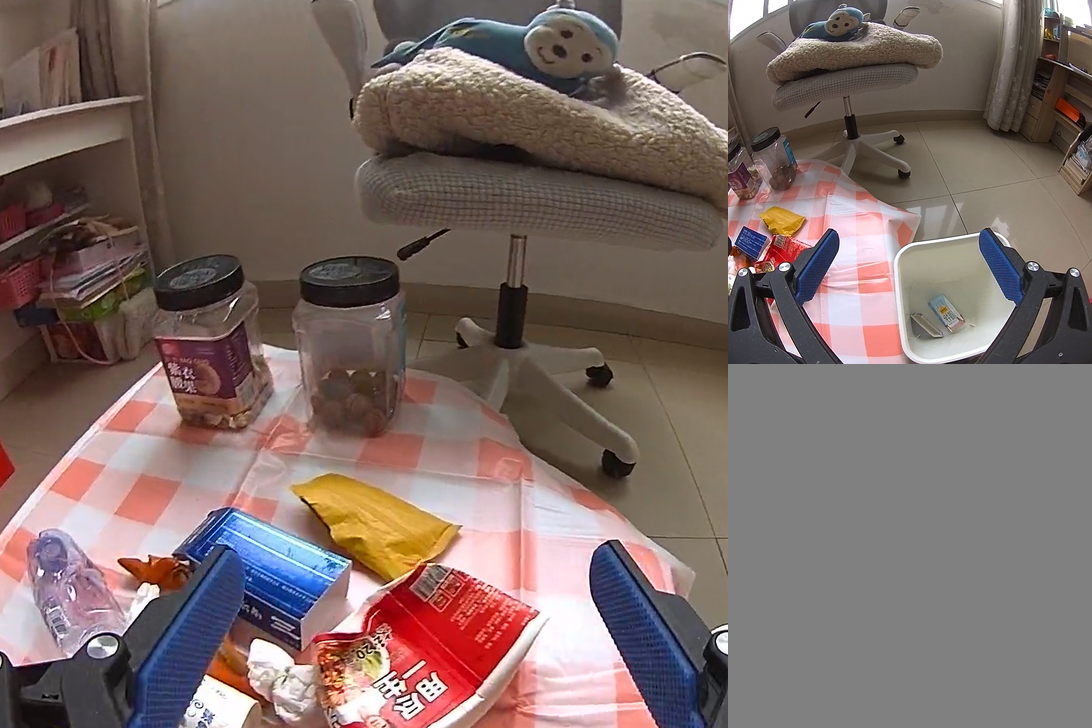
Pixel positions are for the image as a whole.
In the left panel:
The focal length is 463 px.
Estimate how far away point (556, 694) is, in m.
0.255
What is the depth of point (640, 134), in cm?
38.9
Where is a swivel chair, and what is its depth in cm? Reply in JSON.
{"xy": [533, 205], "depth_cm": 42.0}
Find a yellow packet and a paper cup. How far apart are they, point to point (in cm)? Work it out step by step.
Yellow packet: at (375, 526), depth ≈ 35.1 cm
Paper cup: at (218, 724), depth ≈ 19.0 cm
Difference across the image ≈ 10.9 cm
Depth difference = 35.1 - 19.0 = 16.1 cm
Straight-line distance = sqrt(difference across the image^2 + depth difference^2) = sqrt(10.9^2 + 16.1^2) = 19.4 cm
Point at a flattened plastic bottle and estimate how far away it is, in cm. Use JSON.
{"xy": [68, 597], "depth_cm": 22.1}
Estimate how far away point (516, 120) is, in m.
0.395
